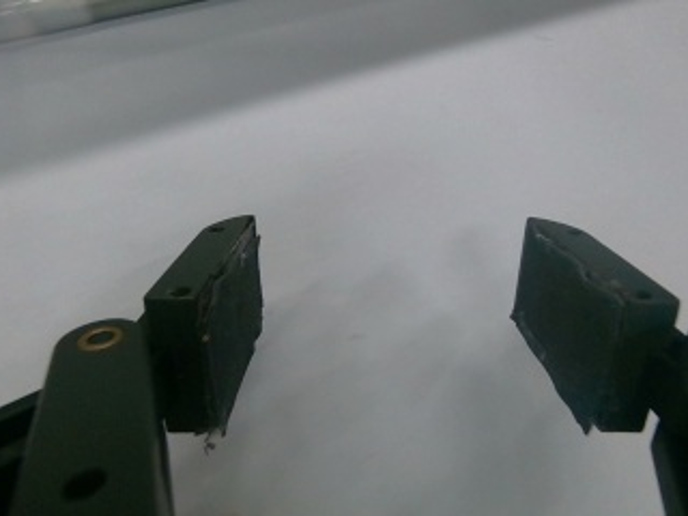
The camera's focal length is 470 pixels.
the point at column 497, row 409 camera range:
10.7 cm
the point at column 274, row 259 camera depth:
12.2 cm
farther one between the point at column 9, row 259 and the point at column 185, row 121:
The point at column 185, row 121
